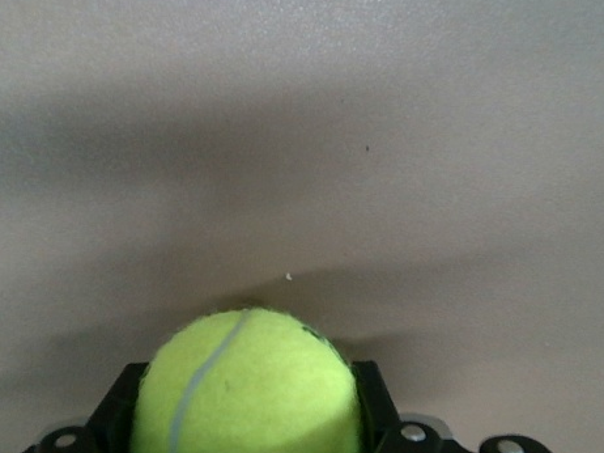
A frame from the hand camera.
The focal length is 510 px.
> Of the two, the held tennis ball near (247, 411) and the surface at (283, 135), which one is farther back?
The surface at (283, 135)
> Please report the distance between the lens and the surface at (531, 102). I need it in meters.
Roughly 0.146 m
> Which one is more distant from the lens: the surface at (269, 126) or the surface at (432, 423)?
The surface at (432, 423)
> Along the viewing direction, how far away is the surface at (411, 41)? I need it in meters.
Roughly 0.138 m
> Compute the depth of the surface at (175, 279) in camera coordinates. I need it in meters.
Roughly 0.158 m
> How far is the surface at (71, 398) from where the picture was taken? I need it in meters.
Roughly 0.171 m
